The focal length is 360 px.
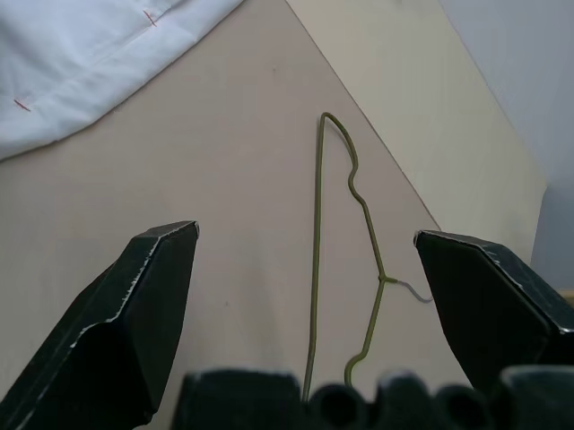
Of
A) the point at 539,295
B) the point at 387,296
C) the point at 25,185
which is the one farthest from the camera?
the point at 387,296

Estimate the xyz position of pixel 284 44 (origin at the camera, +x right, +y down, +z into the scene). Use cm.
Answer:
(0.2, -15.0, 31.3)

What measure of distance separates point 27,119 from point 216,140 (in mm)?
104

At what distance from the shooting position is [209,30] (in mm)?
257

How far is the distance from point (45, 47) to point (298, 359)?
22.5 cm

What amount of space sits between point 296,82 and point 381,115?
11.9 centimetres

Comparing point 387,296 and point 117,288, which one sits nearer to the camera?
point 117,288

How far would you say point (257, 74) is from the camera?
0.279 m

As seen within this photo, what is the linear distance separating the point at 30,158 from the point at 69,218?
34 millimetres

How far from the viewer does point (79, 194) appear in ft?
0.581

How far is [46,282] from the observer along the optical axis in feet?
0.518

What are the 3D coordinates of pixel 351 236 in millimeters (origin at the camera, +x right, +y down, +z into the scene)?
(56, 19, 290)

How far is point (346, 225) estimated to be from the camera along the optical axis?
0.956 feet

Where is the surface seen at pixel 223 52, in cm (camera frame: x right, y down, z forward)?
(-4.4, -12.0, 26.2)

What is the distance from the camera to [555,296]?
0.200 ft

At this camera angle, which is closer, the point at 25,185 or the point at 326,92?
the point at 25,185

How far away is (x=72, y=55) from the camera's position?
186mm

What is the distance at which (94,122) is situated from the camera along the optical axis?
0.192 m

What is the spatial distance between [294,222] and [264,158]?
0.052 m

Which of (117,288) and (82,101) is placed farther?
(82,101)

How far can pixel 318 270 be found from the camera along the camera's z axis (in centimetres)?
25.8

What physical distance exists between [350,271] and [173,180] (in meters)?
0.150

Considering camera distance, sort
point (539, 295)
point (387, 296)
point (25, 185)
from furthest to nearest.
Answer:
point (387, 296) > point (25, 185) > point (539, 295)
